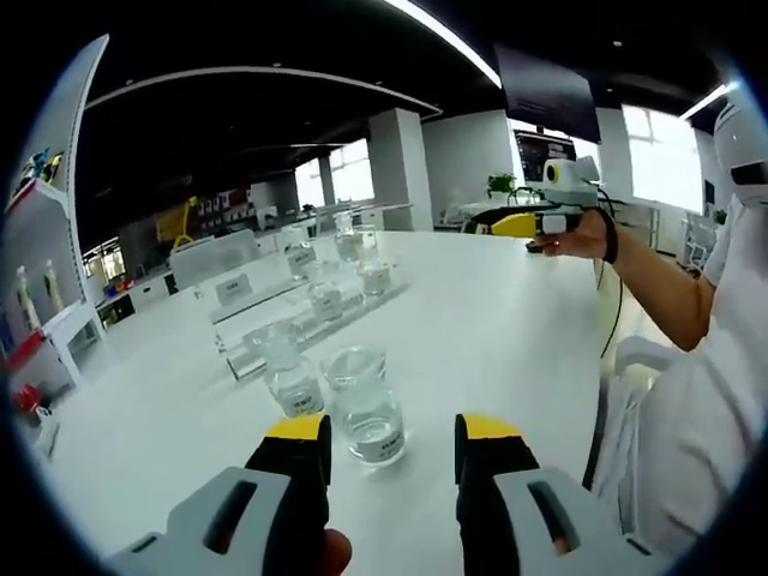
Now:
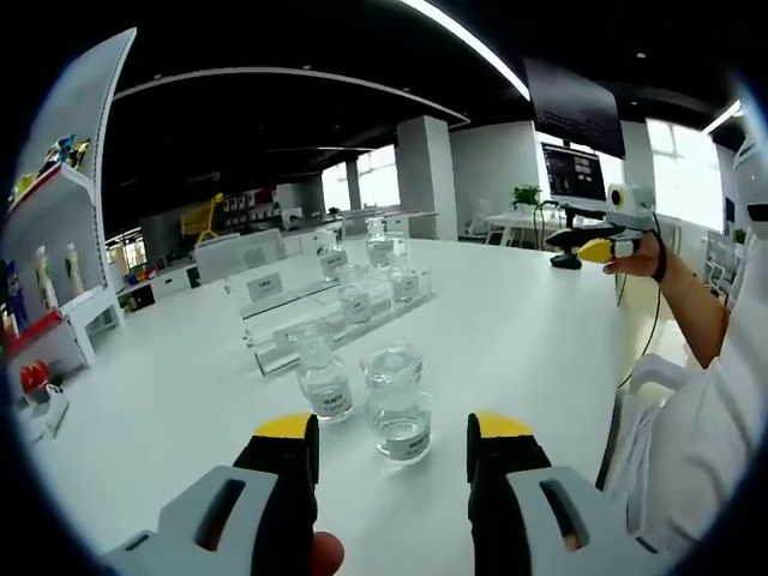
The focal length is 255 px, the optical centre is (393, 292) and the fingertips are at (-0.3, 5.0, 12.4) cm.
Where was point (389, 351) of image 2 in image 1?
[351, 350]
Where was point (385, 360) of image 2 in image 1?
[347, 360]
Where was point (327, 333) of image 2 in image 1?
[289, 334]
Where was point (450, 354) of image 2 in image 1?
[424, 347]
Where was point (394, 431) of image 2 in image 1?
[366, 432]
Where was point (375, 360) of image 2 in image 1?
[336, 361]
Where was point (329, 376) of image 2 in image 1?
[298, 377]
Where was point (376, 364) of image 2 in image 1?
[337, 365]
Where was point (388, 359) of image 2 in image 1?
[349, 359]
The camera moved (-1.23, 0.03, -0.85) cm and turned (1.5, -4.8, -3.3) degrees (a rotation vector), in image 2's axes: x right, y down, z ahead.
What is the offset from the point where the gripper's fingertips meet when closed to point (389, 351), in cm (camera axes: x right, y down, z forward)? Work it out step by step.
In image 1: (351, 350)
Lens distortion: small
Corrected for the turn = (351, 350) rotated by (-1.5, 4.8, 3.3) degrees = (369, 355)
Disparity in x = 369 − 389 = -20 px
Pixels from centre = 369 − 393 = -24 px
Depth = (focal length × move right − pixels from centre × move ahead) ÷ disparity = (255 × (-1.23) − (-24) × (-0.85)) ÷ (-20) = (-313.65 − 20.4) ÷ (-20) = -334.05 ÷ (-20) = 16.7 cm
Right of the camera = (x − centre x) × depth ÷ focal length = (389 − 393) × 16.7 ÷ 255 = -0.3 cm
Down from the camera = (y − centre y) × depth ÷ focal length = (351 − 292) × 16.7 ÷ 255 = 3.9 cm
From the fingertips = (right, down, depth) − fingertips = (-0.3, 3.9, 16.7) − (-0.3, 5.0, 12.4) = (0.0, -1.1, 4.3) cm
Between the fingers? no
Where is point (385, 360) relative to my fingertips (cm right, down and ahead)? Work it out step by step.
In image 1: (347, 360)
Lens distortion: too large to triangulate
Depth by eye ≈ 15.2 cm
Right of the camera ≈ -0.4 cm
Down from the camera ≈ 4.2 cm
From the fingertips = (right, down, depth) − fingertips = (-0.4, 4.2, 15.2) − (-0.3, 5.0, 12.4) = (-0.1, -0.8, 2.8) cm
Between the fingers? no
